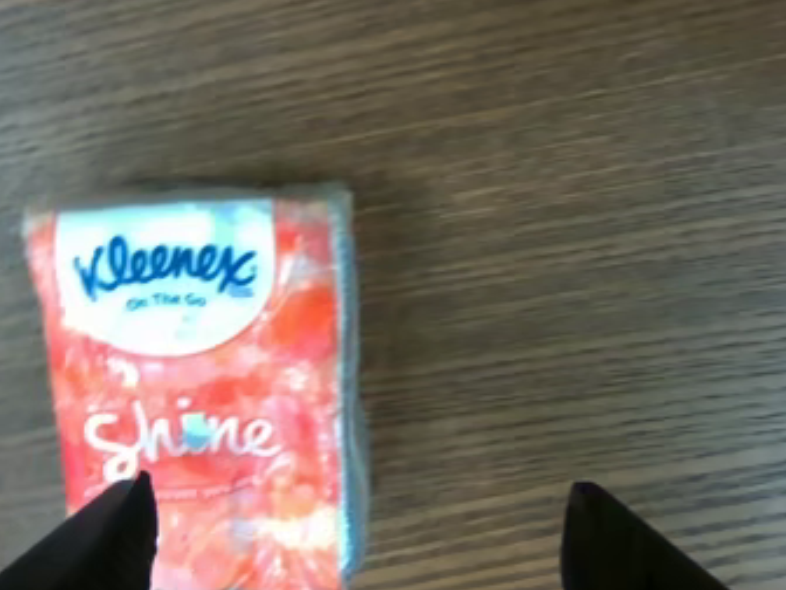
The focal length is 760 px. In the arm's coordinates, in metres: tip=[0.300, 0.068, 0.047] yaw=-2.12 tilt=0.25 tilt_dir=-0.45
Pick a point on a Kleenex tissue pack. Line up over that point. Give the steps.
Kleenex tissue pack: at (197, 382)
Where the gripper would land: (362, 404)
Error right in the picture ≈ -0.029 m
Error up in the picture ≈ 0.005 m
Picture right, in the arm's axes = (cos(yaw), sin(yaw)) = (cos(-2.12), sin(-2.12)) = (-0.522, -0.853)
Picture up, in the arm's axes = (-sin(yaw), cos(yaw)) = (0.853, -0.522)
Move = error right · picture right + error up · picture up = -0.029 · (-0.522, -0.853) + 0.005 · (0.853, -0.522) = (0.019, 0.022) m
Target = tip + move = (0.300, 0.068) + (0.019, 0.022) = (0.319, 0.090) m
Distance to move = √(0.019² + 0.022²) = 0.029 m
Already lined up (within 0.02 m)? 0.029 ≥ 0.02, so no
